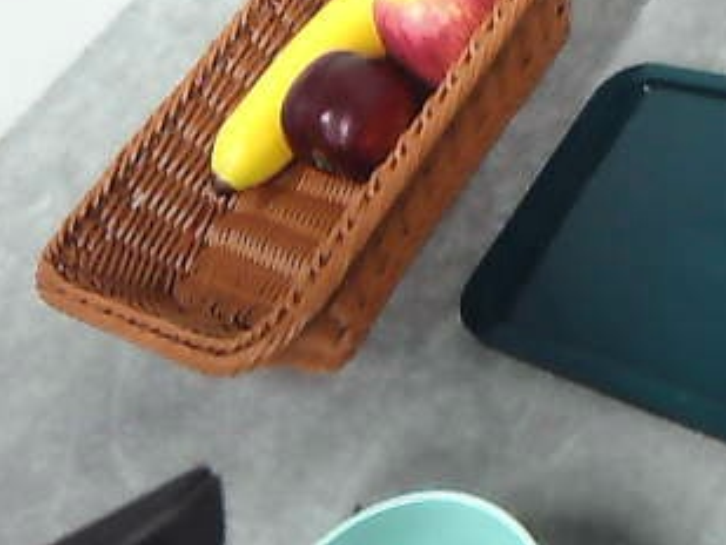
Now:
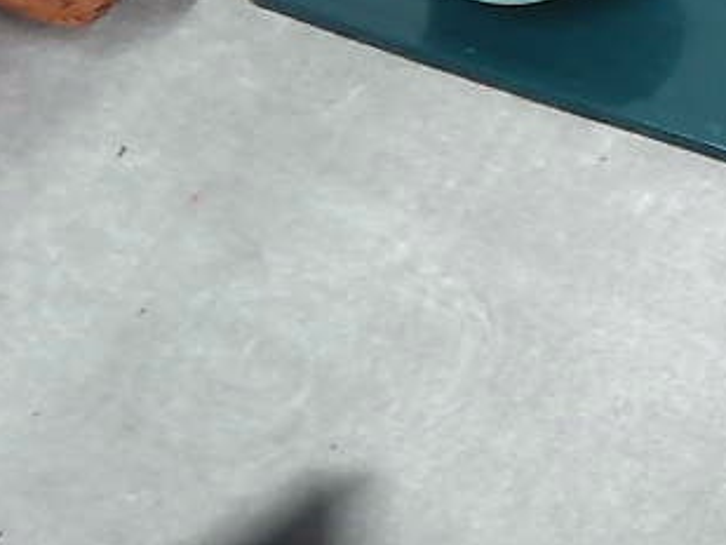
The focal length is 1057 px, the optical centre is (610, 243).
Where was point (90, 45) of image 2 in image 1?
[336, 392]
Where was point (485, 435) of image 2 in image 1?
out of view
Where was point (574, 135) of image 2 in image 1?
out of view
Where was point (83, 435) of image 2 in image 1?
out of view
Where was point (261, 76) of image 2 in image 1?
[483, 425]
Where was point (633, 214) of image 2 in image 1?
out of view
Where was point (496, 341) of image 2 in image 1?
out of view
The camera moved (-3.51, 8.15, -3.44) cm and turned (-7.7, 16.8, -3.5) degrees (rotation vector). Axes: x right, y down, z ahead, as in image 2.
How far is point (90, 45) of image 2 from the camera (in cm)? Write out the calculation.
In image 1: (336, 392)
Lens distortion: small
With the camera's turn undone = (336, 392) rotated by (7.7, -16.8, 3.5) degrees = (-35, 229)
Parallax in y = 229 - 45 = 184 px
Pixels from centre = 229 - 243 = -14 px
Depth = (focal length * move down - pixels from centre * move ahead) / parallax = (1057 * 8.15 - (-14) * (-3.44)) / 184 = (8614.55 - 48.16) / 184 = 8566.39 / 184 = 46.6 cm
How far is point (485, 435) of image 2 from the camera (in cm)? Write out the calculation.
In image 1: out of view, so can't triangulate
Depth by eye: about 35.8 cm
